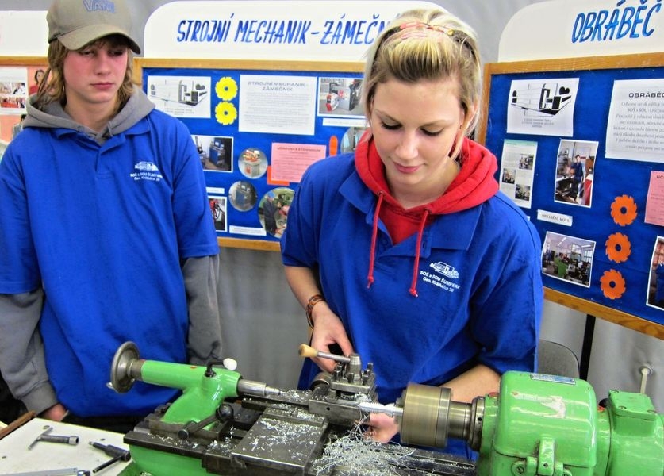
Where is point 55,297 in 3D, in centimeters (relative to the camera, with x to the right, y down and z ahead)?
(-78, 17, 150)

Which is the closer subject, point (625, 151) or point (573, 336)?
point (625, 151)

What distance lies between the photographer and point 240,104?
235 centimetres

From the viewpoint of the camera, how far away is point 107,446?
1311 millimetres

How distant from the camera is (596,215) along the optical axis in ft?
5.57

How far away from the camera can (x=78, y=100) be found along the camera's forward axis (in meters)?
1.55

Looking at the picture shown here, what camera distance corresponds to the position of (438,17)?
3.72ft

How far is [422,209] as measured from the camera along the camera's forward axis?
47.6 inches

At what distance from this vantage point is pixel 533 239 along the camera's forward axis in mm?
1193

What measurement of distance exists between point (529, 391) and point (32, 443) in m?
1.21

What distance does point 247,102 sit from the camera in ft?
7.69

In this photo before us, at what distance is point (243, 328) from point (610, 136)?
1858 millimetres

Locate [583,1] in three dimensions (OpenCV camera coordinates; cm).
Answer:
(81, -76, 172)

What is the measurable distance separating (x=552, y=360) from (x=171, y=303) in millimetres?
1218

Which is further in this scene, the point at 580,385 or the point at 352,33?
the point at 352,33

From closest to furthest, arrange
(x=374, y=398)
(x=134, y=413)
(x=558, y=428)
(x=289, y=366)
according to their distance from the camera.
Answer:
1. (x=558, y=428)
2. (x=374, y=398)
3. (x=134, y=413)
4. (x=289, y=366)

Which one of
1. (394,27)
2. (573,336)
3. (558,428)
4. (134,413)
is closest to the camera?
(558,428)

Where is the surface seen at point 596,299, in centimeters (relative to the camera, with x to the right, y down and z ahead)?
(86, 20, 173)

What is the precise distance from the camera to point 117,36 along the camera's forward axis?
4.94 feet

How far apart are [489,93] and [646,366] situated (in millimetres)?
1165

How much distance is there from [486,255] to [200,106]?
1662 millimetres

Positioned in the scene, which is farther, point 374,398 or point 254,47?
point 254,47

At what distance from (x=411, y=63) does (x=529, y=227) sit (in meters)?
0.46
